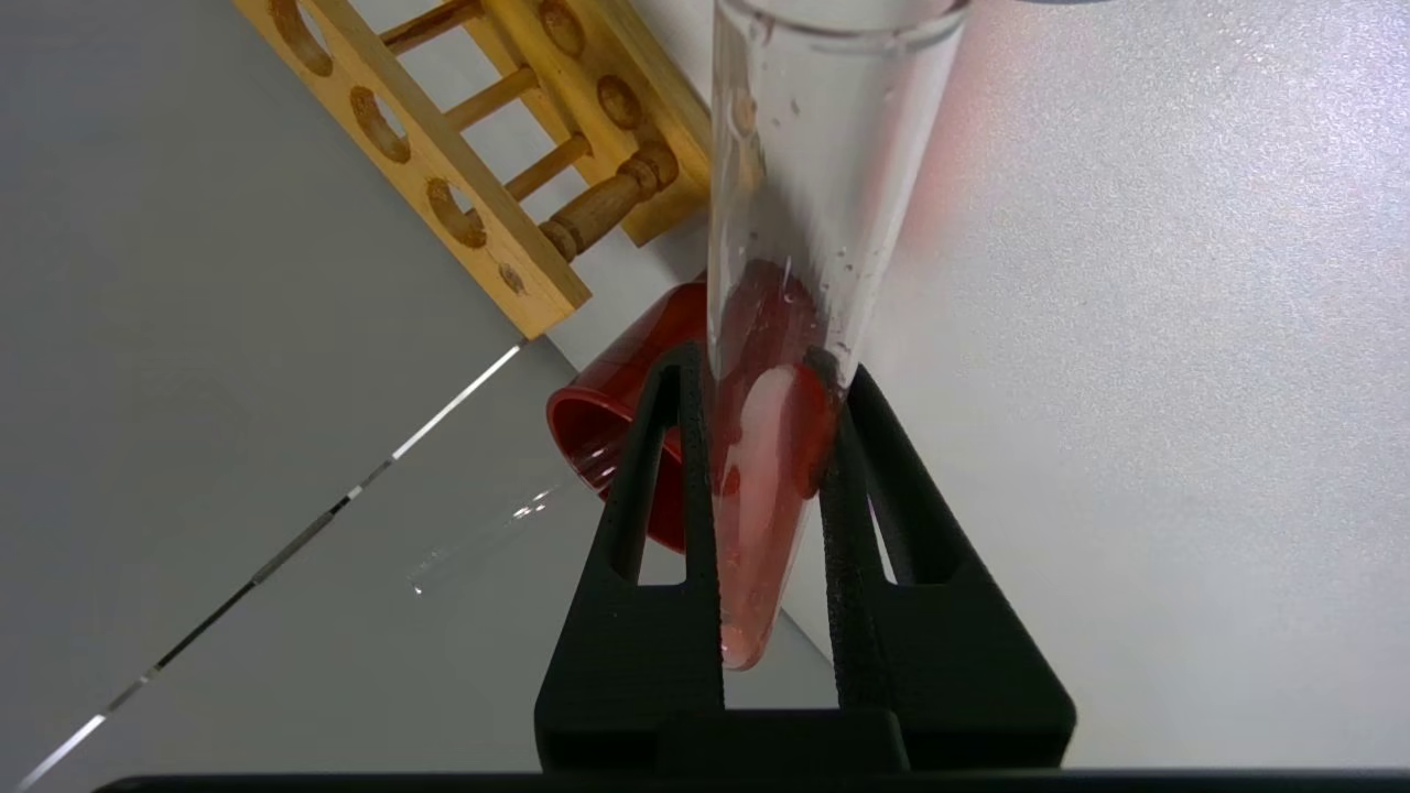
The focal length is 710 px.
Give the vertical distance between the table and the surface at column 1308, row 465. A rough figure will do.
Approximately 0 millimetres
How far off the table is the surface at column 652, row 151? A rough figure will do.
Approximately 18 millimetres
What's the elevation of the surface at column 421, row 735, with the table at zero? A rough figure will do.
Approximately 200 millimetres
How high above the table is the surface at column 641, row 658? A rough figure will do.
Approximately 165 millimetres
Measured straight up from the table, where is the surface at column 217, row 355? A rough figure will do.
Approximately 133 millimetres
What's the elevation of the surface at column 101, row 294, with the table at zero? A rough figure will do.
Approximately 148 millimetres
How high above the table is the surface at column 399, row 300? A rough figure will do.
Approximately 48 millimetres
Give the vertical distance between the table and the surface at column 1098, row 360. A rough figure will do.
Approximately 0 millimetres
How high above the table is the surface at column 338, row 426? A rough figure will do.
Approximately 118 millimetres
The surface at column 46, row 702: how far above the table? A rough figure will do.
Approximately 278 millimetres
